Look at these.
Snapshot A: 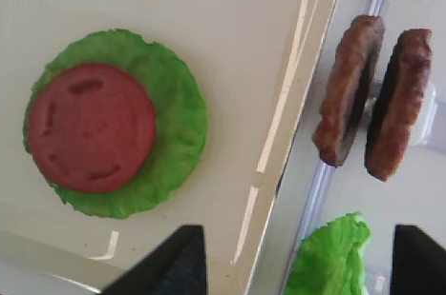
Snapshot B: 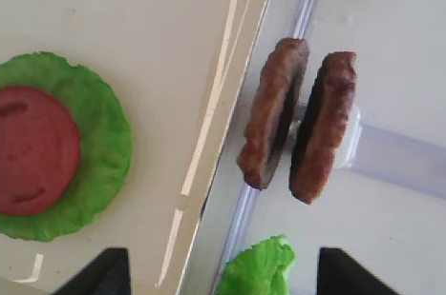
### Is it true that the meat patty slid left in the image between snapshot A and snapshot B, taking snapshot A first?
Yes

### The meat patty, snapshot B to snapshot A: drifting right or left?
Right

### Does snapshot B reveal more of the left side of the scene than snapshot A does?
No

